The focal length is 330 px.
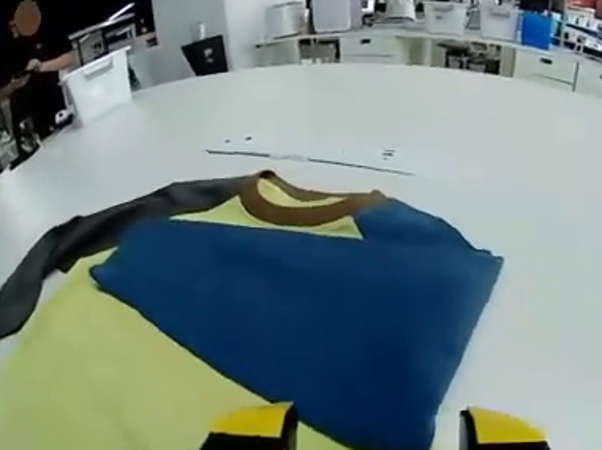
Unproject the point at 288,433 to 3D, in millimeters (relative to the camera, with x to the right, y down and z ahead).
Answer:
(-6, 58, 81)

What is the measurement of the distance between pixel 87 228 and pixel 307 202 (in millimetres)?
271

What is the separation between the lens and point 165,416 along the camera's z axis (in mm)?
152

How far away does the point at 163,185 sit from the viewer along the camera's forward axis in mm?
393

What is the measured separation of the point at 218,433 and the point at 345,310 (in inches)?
4.53

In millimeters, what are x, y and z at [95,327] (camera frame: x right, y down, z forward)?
(-163, 72, 213)

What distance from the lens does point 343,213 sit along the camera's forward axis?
257mm

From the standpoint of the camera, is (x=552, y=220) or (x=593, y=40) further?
(x=593, y=40)

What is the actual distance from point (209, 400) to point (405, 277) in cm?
13.6

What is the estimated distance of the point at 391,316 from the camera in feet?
0.570

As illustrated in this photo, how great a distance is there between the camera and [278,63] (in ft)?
9.192

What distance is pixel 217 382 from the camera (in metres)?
0.163

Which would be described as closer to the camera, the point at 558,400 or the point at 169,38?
the point at 558,400

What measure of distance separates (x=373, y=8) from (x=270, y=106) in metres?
4.187

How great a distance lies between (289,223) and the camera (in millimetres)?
266

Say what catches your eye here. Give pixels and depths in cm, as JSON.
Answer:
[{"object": "blue sleeve", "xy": [313, 307], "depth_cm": 19.0}]

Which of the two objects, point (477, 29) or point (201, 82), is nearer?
point (201, 82)

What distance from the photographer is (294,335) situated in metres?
0.177
